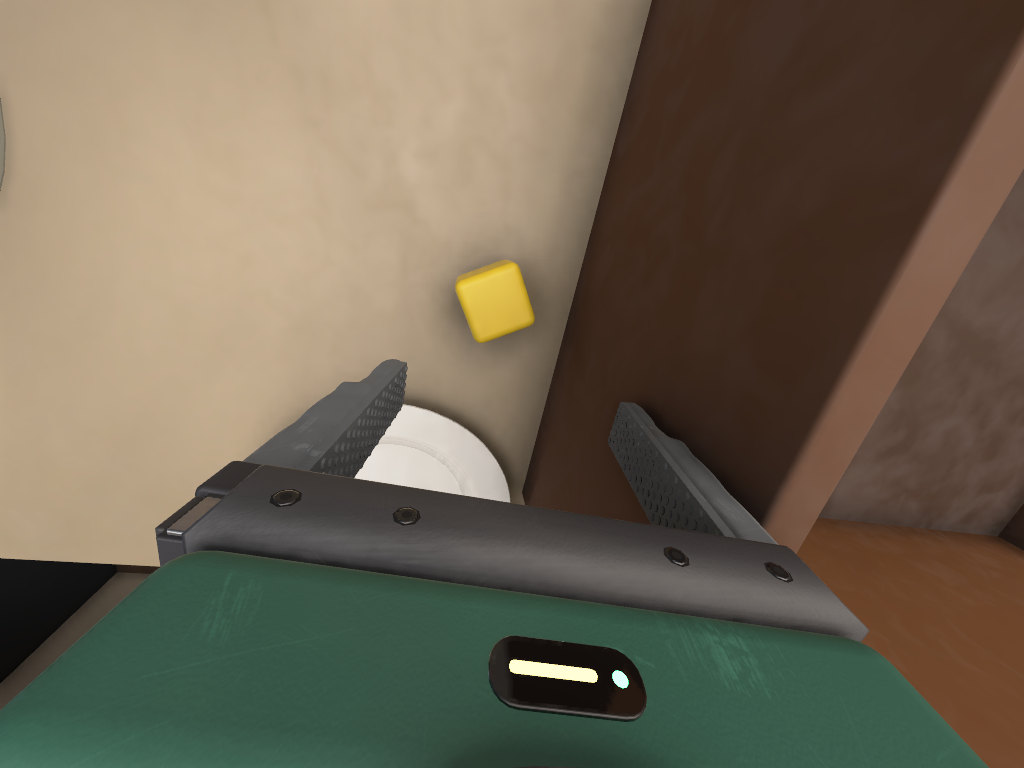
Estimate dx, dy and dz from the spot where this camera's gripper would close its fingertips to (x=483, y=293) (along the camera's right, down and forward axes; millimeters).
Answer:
(-20, -73, 71)

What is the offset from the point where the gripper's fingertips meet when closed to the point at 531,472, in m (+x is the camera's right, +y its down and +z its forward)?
(0.019, 0.077, 0.176)

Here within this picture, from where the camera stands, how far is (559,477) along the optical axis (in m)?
0.284

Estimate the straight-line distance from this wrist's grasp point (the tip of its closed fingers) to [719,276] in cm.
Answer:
10.5

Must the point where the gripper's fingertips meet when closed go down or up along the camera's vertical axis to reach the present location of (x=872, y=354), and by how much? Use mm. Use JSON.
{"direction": "up", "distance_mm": 17}

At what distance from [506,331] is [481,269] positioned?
0.174ft

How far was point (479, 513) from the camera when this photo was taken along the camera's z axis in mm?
70

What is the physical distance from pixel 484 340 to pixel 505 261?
61 millimetres

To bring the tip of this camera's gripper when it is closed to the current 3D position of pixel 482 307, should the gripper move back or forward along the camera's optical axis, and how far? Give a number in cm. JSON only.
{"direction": "forward", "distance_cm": 7.5}

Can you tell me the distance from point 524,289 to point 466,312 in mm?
44

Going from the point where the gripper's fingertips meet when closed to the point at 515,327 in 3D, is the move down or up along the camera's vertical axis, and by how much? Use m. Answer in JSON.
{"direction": "up", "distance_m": 0.051}

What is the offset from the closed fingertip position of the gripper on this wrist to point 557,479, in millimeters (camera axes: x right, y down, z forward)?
(36, 65, 103)

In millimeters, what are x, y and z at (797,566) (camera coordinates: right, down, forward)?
(57, 36, 74)

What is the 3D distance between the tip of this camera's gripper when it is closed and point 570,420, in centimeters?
10.6

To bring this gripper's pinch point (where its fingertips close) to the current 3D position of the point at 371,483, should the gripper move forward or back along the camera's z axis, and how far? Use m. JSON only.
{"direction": "back", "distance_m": 0.114}

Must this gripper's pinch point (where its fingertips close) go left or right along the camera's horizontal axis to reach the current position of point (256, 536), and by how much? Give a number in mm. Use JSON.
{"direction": "left", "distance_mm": 38}

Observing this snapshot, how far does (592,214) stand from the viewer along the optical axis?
299 mm

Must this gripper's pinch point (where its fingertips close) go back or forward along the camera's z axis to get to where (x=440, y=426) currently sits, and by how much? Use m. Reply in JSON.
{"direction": "forward", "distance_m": 0.144}

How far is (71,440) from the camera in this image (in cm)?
31.0

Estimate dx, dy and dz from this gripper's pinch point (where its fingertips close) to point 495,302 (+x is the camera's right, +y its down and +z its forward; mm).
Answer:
(-11, -67, 74)
